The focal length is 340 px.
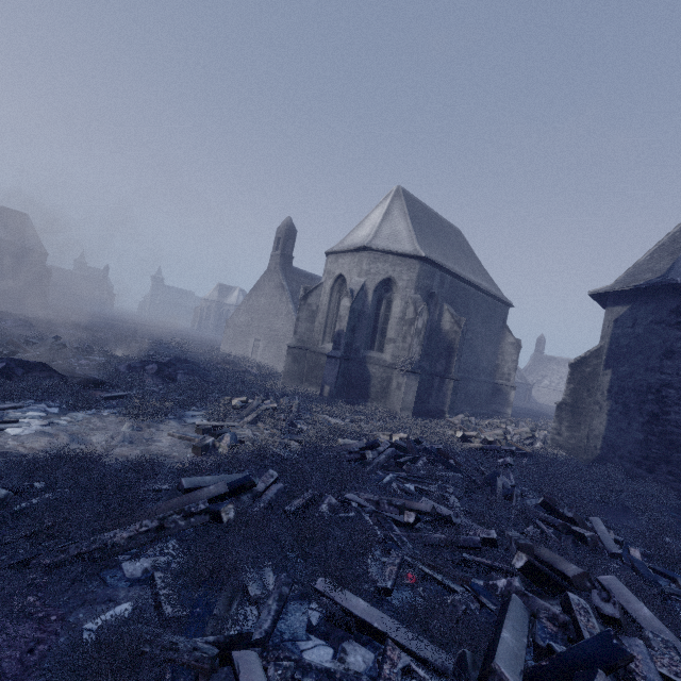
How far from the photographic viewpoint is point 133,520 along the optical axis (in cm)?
395

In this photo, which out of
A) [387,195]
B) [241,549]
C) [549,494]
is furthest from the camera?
[387,195]

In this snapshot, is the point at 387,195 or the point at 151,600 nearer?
the point at 151,600

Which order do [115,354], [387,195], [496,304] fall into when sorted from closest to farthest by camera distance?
1. [115,354]
2. [387,195]
3. [496,304]

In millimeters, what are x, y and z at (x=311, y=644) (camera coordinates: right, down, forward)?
(-265, 2746, 3078)

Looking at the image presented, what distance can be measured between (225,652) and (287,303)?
24462mm

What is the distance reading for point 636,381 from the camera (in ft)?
41.1

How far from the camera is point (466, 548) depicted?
4.85 metres

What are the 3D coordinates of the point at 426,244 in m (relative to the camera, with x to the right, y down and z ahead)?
(4.39, -4.93, 17.44)

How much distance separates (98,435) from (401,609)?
6.50m

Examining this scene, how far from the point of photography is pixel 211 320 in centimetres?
7862

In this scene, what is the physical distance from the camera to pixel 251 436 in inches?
312

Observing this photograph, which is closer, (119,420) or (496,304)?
(119,420)

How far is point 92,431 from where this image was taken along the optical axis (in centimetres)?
704

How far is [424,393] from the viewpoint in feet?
56.6

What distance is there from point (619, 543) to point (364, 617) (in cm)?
602

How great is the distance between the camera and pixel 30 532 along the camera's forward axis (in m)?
3.45

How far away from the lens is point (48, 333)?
63.7 ft

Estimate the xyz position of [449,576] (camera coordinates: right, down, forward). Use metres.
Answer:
(1.38, 2.97, 4.29)

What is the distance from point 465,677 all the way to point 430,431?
1027 cm

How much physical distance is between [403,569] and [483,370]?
18.9 meters

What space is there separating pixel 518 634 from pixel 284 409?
8.65 meters

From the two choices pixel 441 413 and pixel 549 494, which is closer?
pixel 549 494
